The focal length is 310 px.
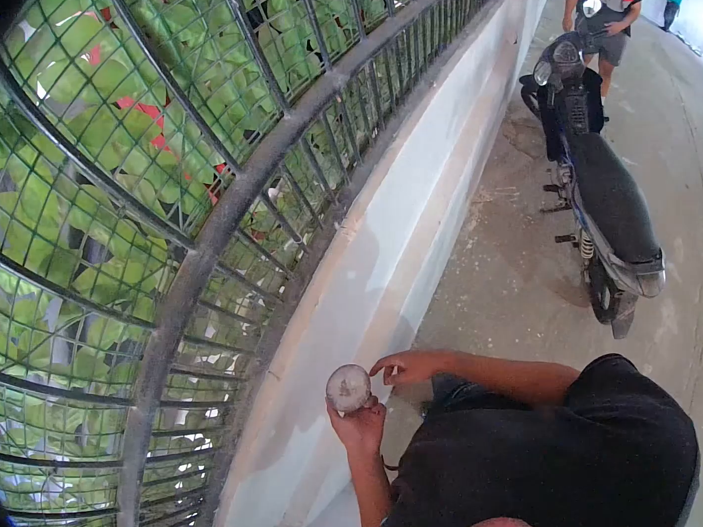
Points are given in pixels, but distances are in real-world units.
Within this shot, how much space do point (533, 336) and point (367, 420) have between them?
121.4 centimetres

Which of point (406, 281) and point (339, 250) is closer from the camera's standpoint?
point (339, 250)

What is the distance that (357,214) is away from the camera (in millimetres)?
643

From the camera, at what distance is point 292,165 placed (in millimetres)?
507

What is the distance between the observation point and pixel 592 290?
119.0 centimetres

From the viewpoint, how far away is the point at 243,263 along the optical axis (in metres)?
0.471

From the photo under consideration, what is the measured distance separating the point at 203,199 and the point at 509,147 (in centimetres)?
199.7

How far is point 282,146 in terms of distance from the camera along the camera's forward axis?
384 mm

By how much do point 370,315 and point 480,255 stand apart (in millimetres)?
939

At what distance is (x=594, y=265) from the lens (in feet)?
3.558

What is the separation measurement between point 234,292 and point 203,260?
153 mm

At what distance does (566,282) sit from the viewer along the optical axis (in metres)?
1.363

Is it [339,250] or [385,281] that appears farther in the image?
[385,281]

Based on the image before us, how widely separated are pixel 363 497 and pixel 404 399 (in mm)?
1049

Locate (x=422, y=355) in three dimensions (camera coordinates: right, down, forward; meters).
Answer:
(0.131, 0.174, 0.546)

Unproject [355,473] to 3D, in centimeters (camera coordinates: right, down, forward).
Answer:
(-1.0, 37.2, 45.3)

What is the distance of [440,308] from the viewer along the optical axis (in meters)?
1.535

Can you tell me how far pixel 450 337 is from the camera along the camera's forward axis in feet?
4.845

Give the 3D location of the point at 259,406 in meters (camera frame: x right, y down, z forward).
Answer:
(-0.189, 0.269, 0.526)

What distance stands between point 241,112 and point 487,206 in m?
1.644
